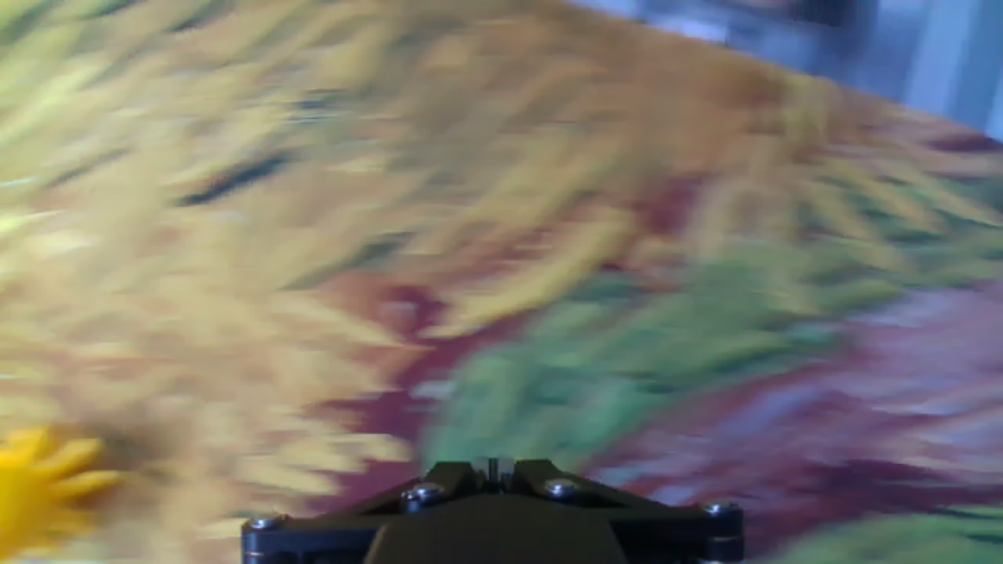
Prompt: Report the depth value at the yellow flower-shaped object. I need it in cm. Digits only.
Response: 32

